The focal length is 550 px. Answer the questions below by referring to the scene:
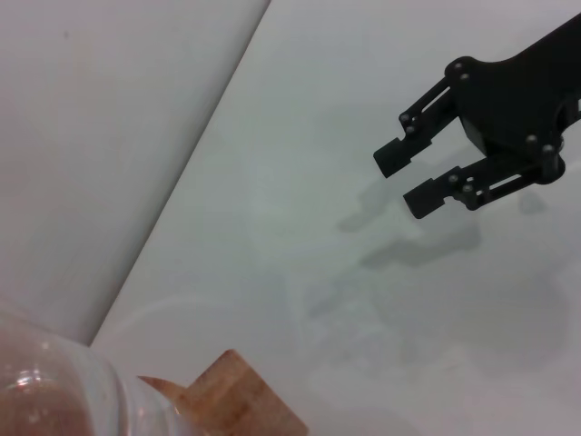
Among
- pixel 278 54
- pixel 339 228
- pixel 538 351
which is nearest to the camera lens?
pixel 538 351

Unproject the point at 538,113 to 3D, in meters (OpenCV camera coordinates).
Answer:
(0.112, -0.047, 0.247)

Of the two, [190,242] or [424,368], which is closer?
[424,368]

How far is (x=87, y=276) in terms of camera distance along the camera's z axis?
45.9cm

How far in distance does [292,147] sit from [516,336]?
0.764 ft

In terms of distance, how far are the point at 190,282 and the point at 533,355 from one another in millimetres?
245

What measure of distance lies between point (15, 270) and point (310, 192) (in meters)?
0.231

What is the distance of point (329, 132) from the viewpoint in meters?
0.479

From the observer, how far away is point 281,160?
1.559 feet

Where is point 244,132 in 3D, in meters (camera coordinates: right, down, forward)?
(-0.036, -0.081, 0.503)

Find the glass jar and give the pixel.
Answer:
(45,391)

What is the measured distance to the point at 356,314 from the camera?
387 mm

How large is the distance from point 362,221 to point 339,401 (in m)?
0.137

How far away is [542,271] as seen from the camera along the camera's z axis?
0.373 m

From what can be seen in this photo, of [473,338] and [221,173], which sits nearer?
[473,338]

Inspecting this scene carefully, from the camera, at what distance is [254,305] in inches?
16.05

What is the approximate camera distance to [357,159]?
45.7 centimetres

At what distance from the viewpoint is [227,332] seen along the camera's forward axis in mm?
401
